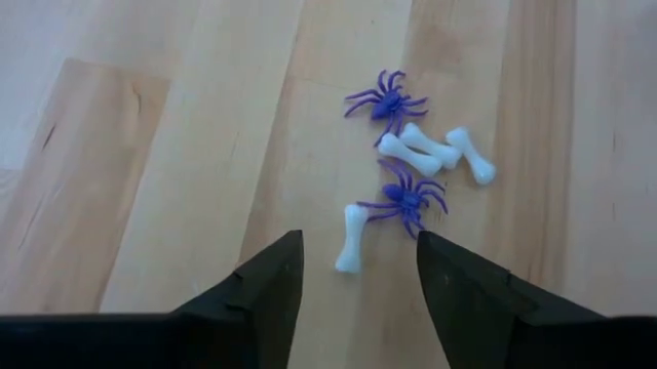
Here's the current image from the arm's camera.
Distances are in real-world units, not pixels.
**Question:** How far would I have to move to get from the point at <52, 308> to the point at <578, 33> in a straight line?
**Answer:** The distance is about 23.9 cm.

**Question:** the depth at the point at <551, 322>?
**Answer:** 5.2 cm or so.

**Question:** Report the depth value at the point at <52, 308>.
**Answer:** 11.6 cm from the camera.

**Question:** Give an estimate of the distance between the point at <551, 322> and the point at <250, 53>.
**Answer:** About 13.3 cm, straight-line.

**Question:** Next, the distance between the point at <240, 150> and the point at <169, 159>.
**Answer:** My estimate is 2.7 cm.

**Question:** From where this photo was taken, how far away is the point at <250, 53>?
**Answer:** 13.6 cm.

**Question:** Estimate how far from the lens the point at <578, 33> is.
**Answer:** The point at <578, 33> sits about 14.8 cm away.

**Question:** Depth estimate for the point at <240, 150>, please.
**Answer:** 12.9 cm.

